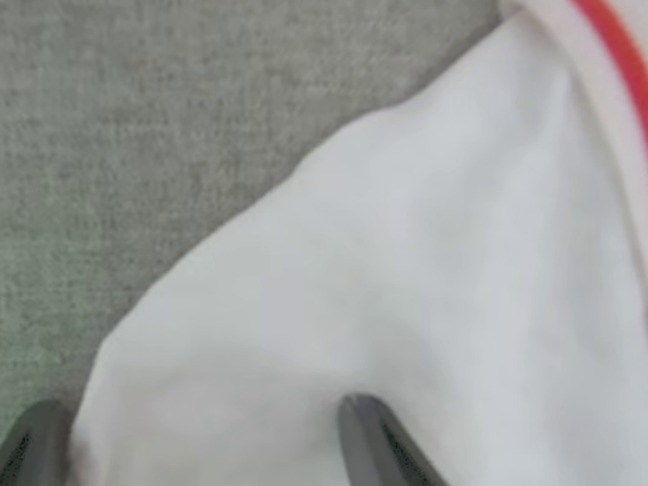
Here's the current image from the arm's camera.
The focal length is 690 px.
The distance between the lens and the point at 431,27 is 10.6 cm.
The distance between the lens and the point at 601,323 is 10.8 cm.
The distance between the lens and the point at 524,34 is 10.6 cm.
The distance between the lens and the point at 133,213 is 9.6 cm.
